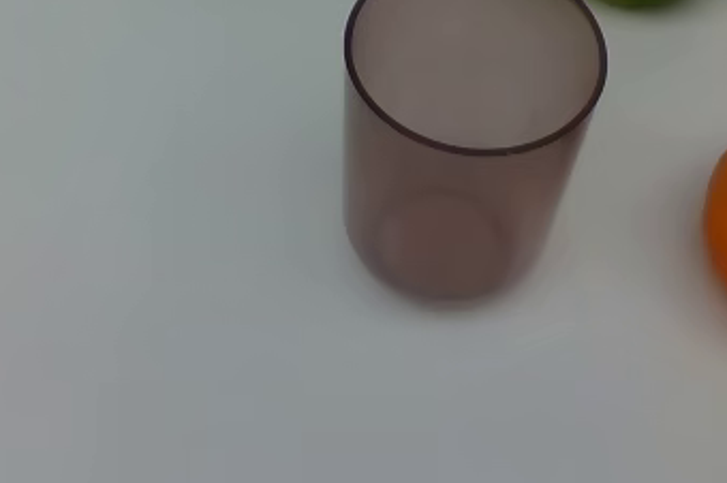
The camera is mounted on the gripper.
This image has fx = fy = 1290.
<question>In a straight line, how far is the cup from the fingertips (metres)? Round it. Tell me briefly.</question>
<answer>0.24 m in a straight line.</answer>
